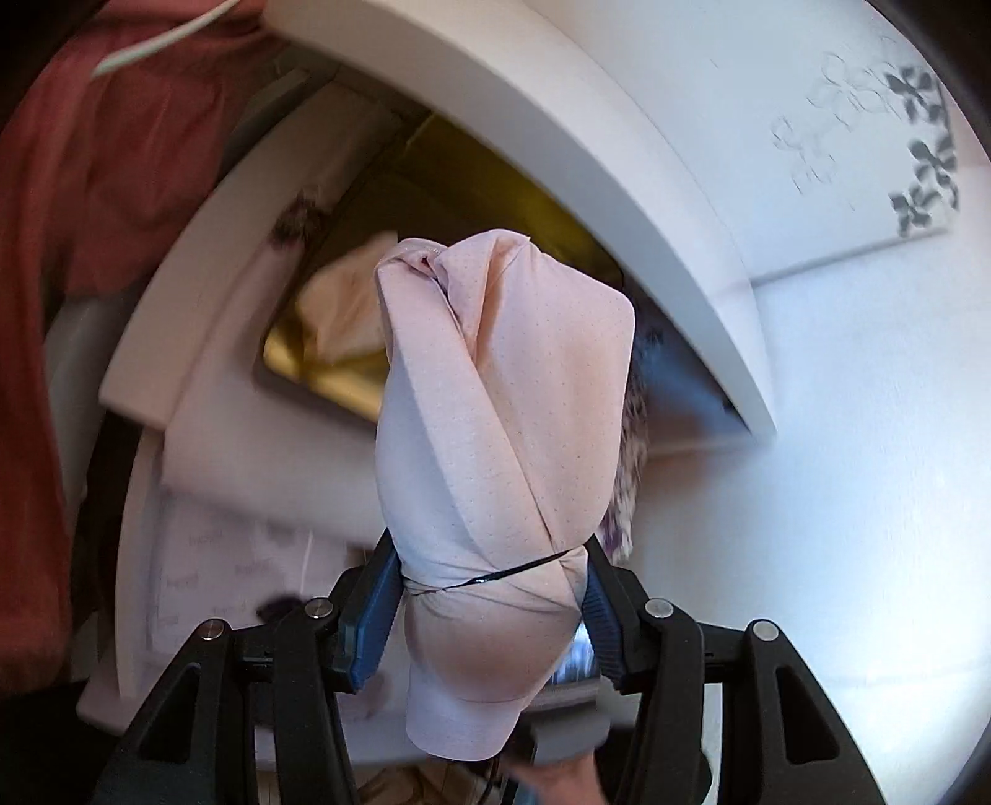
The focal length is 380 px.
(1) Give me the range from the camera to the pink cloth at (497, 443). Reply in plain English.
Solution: Roughly 0.090 metres.
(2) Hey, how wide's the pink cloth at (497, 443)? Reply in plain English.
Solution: Just about 0.062 metres.
